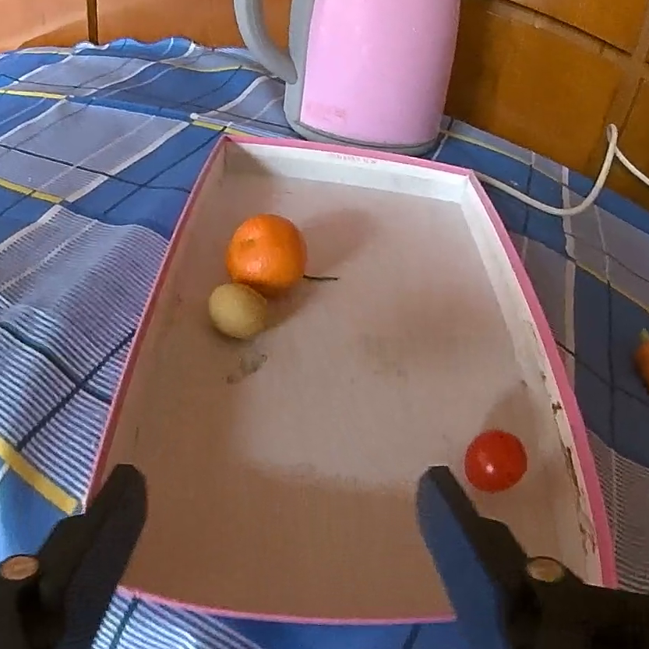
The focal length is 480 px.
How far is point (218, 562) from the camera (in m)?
0.16
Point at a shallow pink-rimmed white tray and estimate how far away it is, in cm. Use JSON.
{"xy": [281, 453], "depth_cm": 18.9}
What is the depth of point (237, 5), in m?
0.30
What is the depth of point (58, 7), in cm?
61.0
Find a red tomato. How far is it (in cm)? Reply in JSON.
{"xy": [493, 456], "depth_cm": 17.0}
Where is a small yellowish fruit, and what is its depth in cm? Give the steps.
Location: (238, 308)
Edge pixels: (208, 306), (266, 316)
Size in the image = sqrt((266 - 208)^2 + (316 - 306)^2) = 59 px
Actual size: about 2.7 cm
Distance = focal length * actual size / size in the image = 480 * 2.7 / 59 = 22.0 cm
